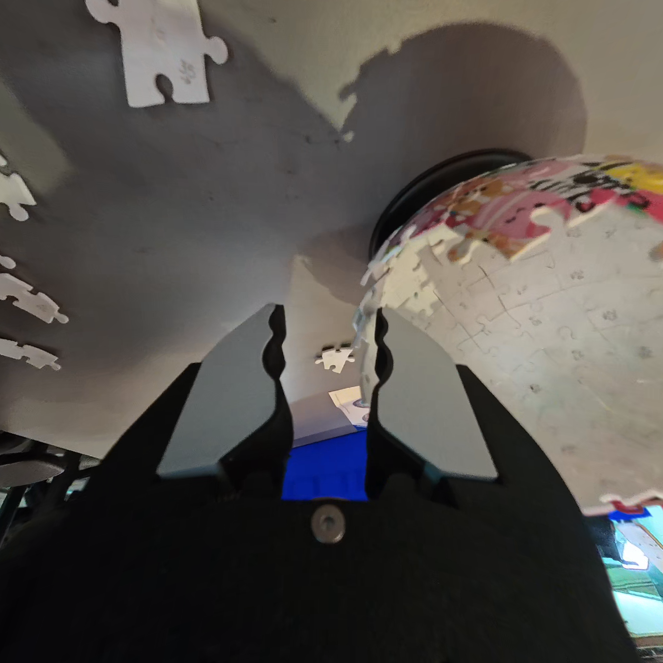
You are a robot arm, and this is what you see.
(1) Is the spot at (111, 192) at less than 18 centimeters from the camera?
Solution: Yes.
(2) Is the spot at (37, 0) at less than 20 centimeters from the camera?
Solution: Yes.
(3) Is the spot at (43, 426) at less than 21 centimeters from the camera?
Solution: No.
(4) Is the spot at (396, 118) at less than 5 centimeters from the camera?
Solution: No.
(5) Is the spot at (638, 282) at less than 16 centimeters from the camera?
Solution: Yes.
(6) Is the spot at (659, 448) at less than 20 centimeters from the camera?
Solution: Yes.
